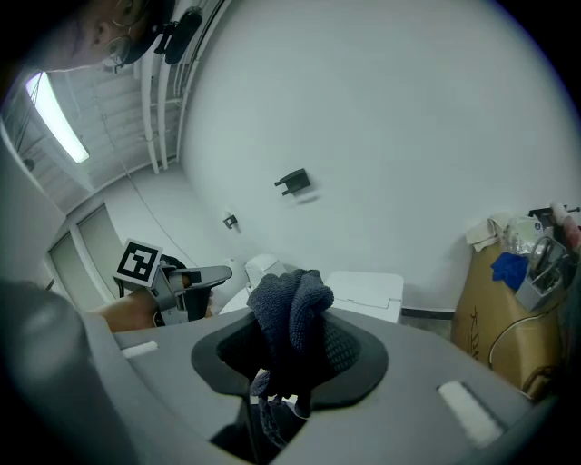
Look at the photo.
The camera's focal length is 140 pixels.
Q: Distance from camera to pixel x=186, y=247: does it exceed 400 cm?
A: No.
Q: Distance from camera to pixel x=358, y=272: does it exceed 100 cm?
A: No.
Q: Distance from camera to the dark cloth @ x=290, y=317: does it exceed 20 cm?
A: No.
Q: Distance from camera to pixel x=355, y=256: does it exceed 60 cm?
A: Yes.
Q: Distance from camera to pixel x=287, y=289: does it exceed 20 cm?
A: No.
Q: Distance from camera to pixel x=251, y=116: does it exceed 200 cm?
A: No.
